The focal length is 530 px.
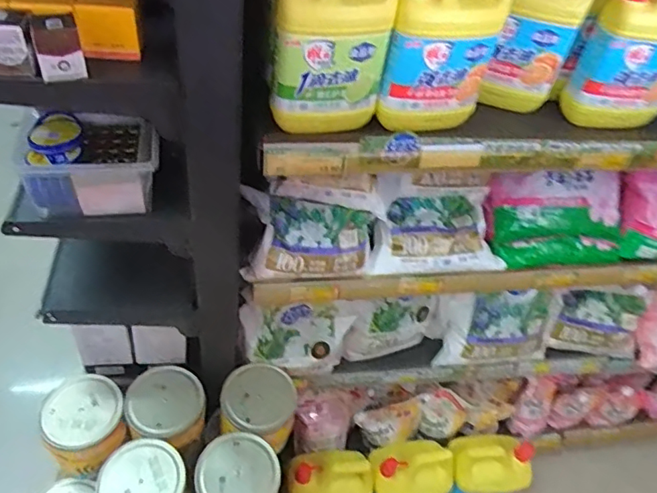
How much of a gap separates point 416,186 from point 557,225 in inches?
10.55

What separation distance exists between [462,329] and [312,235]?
51.8 centimetres

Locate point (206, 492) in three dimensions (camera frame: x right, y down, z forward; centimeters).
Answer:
(-20.5, 41.3, 90.4)

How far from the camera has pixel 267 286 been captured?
932mm

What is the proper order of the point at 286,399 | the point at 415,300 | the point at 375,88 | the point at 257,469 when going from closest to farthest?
1. the point at 375,88
2. the point at 257,469
3. the point at 286,399
4. the point at 415,300

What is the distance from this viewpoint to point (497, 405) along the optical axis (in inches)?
55.99

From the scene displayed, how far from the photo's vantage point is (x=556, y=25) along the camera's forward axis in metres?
0.74

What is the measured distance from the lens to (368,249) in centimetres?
95.0

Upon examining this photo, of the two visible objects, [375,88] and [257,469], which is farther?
[257,469]

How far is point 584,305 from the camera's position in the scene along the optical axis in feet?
4.17

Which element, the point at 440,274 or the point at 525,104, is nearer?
the point at 525,104

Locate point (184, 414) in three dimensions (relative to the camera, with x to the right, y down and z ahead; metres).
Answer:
(-0.280, 0.325, 1.033)

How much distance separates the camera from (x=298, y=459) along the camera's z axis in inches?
49.72

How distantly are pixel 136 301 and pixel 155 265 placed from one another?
99mm

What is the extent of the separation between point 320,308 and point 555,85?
562mm

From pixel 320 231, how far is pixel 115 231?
0.32m

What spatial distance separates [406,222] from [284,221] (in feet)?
0.73

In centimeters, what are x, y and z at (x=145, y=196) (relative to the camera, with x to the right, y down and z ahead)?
(-26.2, -7.1, 75.2)

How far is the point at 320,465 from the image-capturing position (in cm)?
122.4

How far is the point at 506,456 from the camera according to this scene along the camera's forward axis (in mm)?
1298

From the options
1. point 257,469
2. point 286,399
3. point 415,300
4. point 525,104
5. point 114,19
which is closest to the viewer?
point 114,19

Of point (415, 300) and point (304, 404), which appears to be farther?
point (304, 404)

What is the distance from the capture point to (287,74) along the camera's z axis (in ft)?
2.17
